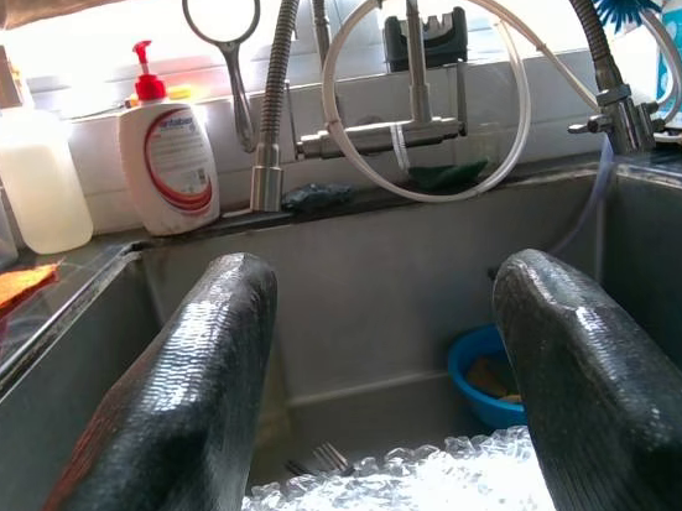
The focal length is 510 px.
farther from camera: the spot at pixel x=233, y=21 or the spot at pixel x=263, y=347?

The spot at pixel x=233, y=21

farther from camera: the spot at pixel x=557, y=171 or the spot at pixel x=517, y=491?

The spot at pixel x=557, y=171

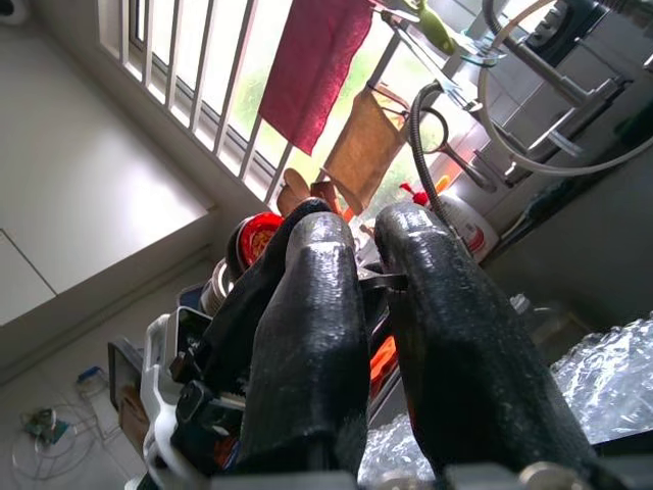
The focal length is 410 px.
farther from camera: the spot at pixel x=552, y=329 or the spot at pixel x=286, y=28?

The spot at pixel x=286, y=28

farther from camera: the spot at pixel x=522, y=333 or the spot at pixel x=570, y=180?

The spot at pixel x=570, y=180

